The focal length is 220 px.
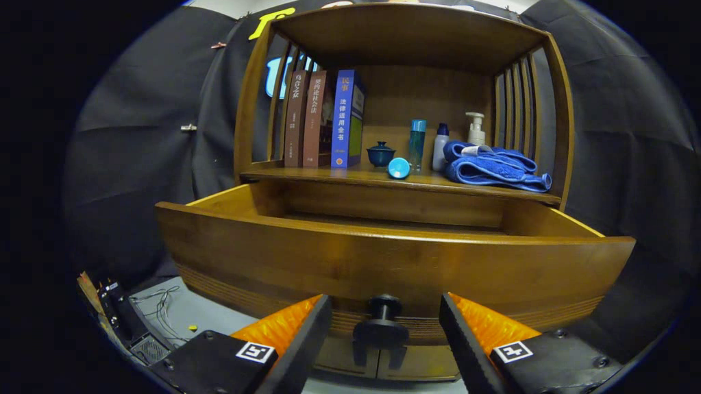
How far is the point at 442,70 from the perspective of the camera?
547 mm

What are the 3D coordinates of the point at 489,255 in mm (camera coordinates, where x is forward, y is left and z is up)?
(121, -90, -43)

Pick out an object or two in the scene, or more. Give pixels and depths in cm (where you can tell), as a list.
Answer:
- countertop (355, 176): 35.0 cm
- dark knob (383, 308)
- small cup (380, 154): 52.9 cm
- folded blue towel (493, 164): 30.2 cm
- wooden cabinet (397, 38)

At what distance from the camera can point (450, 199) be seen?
39.1cm

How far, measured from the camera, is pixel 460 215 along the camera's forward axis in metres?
0.39

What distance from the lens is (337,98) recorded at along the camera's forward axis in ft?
1.56

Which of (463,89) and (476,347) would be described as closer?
(476,347)

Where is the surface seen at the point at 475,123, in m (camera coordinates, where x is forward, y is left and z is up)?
(0.477, -0.306, 0.221)

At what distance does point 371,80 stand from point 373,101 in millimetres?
86

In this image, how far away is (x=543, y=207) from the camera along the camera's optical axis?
0.813ft

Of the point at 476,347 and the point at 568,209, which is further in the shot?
the point at 568,209

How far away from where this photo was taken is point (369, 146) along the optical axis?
0.65 m

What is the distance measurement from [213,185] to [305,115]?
1.00 m

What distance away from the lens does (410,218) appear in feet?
1.36

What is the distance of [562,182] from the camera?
228 mm

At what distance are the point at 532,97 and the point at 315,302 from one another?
1.857 ft

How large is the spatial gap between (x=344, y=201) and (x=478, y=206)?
0.26m

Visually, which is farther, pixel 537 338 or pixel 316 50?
pixel 316 50
